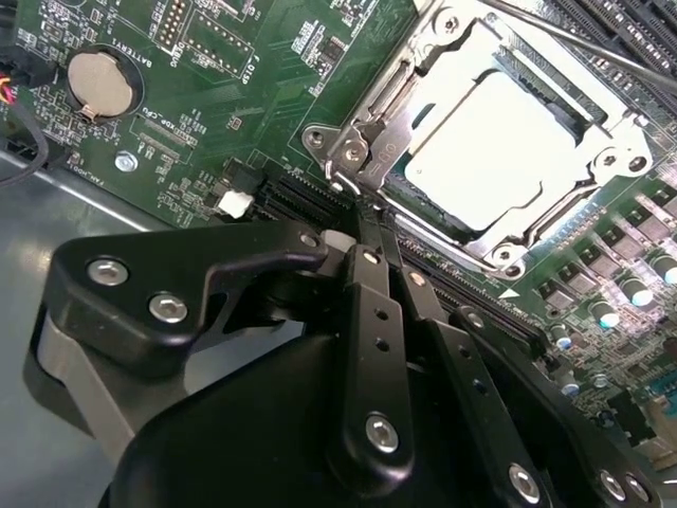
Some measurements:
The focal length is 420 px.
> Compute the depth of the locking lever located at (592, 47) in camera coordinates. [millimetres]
Approximately 121 millimetres.
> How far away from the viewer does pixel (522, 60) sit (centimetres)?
Close to 12.0 centimetres.
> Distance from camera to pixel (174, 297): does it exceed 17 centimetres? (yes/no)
no
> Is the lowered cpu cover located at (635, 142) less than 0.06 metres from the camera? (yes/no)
no
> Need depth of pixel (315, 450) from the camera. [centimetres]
Looks like 6.3 centimetres.
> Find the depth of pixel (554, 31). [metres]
About 0.120 metres from the camera.
